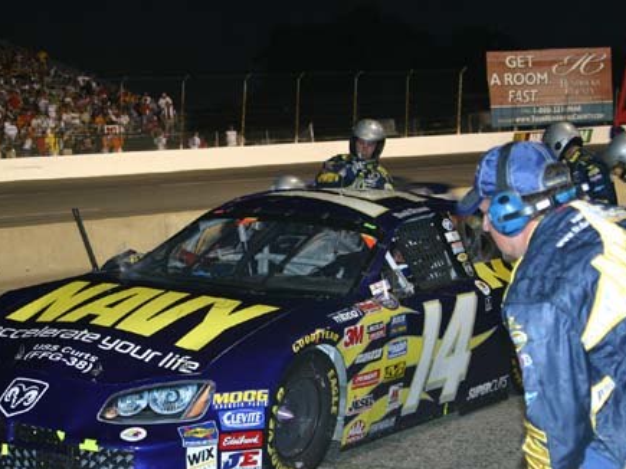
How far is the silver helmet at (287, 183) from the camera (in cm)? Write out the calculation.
Edge pixels: (271, 187), (307, 184)
Physical span ~ 32.0 cm
Apparent span = sqrt((307 - 271)**2 + (187 - 184)**2) = 36 px
Focal length ~ 1150 px
Depth = focal length * physical span / apparent span = 1150 * 32.0 / 36 = 1022.2 cm
